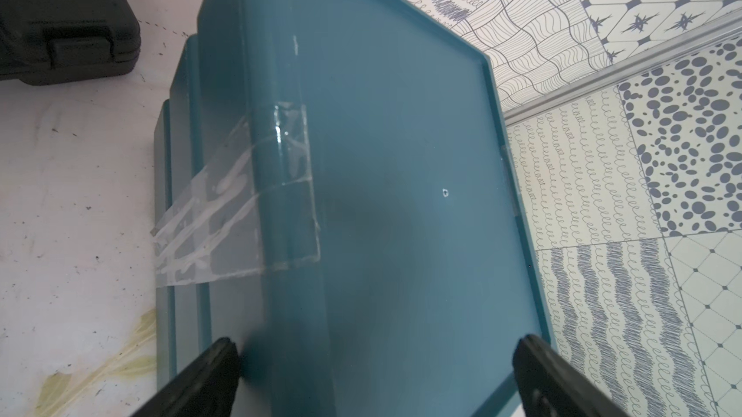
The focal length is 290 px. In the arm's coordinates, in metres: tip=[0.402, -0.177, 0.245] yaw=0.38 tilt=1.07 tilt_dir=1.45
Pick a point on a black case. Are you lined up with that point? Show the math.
Black case: pixel (49, 11)
Where the gripper would land if lowered vertically: (366, 352)
Offset right in the image ≈ -0.142 m
Offset up in the image ≈ 0.176 m
Image right, in the arm's axes = (cos(yaw), sin(yaw)) = (cos(0.38), sin(0.38)) = (0.929, 0.371)
Image up, in the arm's axes = (-sin(yaw), cos(yaw)) = (-0.371, 0.929)
Move = offset right × image right + offset up × image up = -0.142 × (0.929, 0.371) + 0.176 × (-0.371, 0.929) = (-0.197, 0.111) m
Target = tip + move = (0.402, -0.177) + (-0.197, 0.111) = (0.205, -0.066) m
Length of the move = √((-0.197)² + 0.111²) = 0.226 m
Lined up (within 0.02 m)? 0.226 ≥ 0.02, so no
